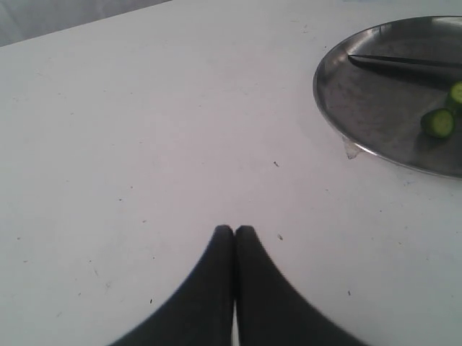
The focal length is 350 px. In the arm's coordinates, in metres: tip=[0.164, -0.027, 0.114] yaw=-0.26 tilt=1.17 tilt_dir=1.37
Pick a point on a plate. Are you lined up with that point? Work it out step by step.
Plate: at (376, 108)
Going straight down, the gripper lands: below the image
Gap right in the image ≈ 0.117 m
Gap up in the image ≈ 0.201 m
Image right, in the arm's axes = (cos(yaw), sin(yaw)) = (cos(-0.26), sin(-0.26)) = (0.966, -0.257)
Image up, in the arm's axes = (-sin(yaw), cos(yaw)) = (0.257, 0.966)
Move = gap right × image right + gap up × image up = 0.117 × (0.966, -0.257) + 0.201 × (0.257, 0.966) = (0.165, 0.164) m
Target = tip + move = (0.164, -0.027) + (0.165, 0.164) = (0.329, 0.137) m
Distance to move = √(0.165² + 0.164²) = 0.233 m
Lined up (within 0.02 m)? 0.233 ≥ 0.02, so no
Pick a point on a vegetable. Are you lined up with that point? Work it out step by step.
Vegetable: at (437, 122)
Going straight down, the gripper lands: below the image
Gap right in the image ≈ 0.148 m
Gap up in the image ≈ 0.155 m
Image right, in the arm's axes = (cos(yaw), sin(yaw)) = (cos(-0.26), sin(-0.26)) = (0.966, -0.257)
Image up, in the arm's axes = (-sin(yaw), cos(yaw)) = (0.257, 0.966)
Move = gap right × image right + gap up × image up = 0.148 × (0.966, -0.257) + 0.155 × (0.257, 0.966) = (0.183, 0.112) m
Target = tip + move = (0.164, -0.027) + (0.183, 0.112) = (0.347, 0.085) m
Distance to move = √(0.183² + 0.112²) = 0.215 m
Lined up (within 0.02 m)? 0.215 ≥ 0.02, so no
